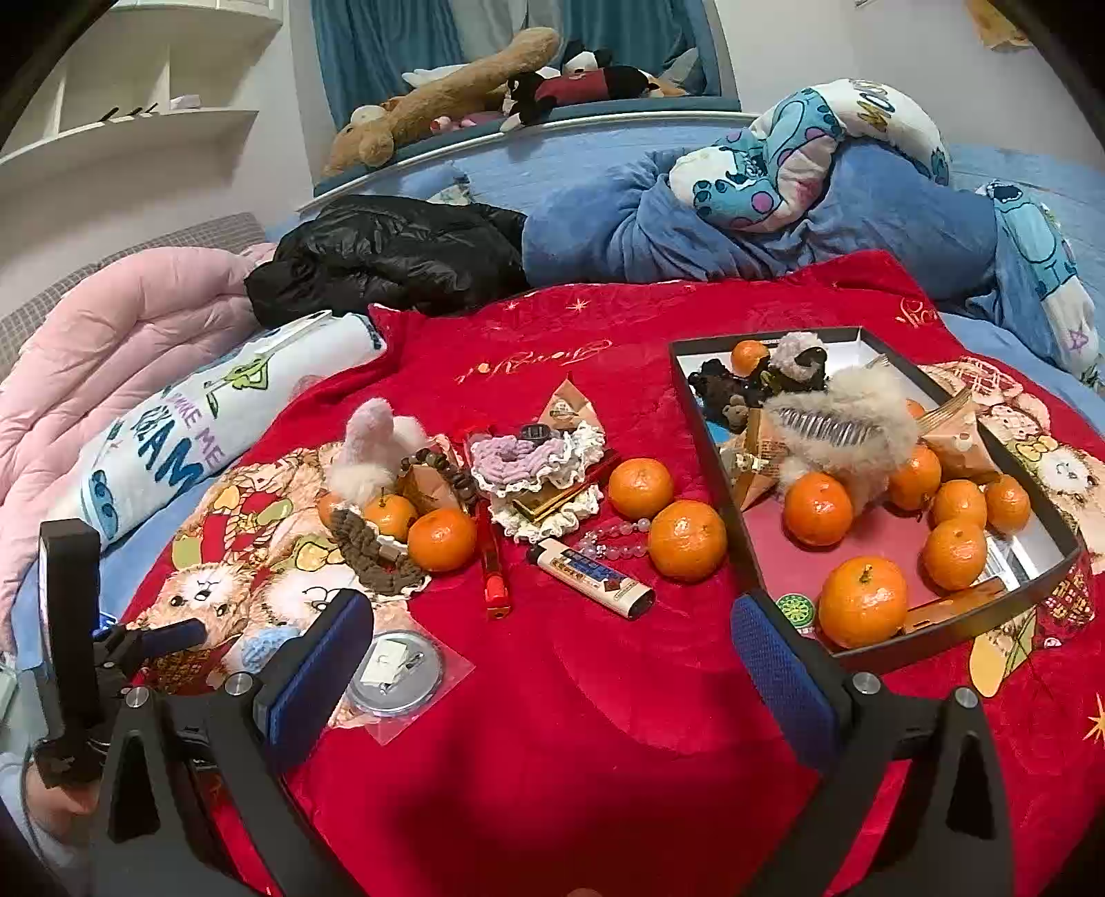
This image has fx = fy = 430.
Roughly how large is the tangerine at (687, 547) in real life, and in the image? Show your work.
True span ~ 4.1 cm
Opposite edges: (687, 499), (687, 582)
Span in pixels = 582 - 499 = 83 px
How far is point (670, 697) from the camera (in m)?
0.151
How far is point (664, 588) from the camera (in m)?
0.200
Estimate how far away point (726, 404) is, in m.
0.282
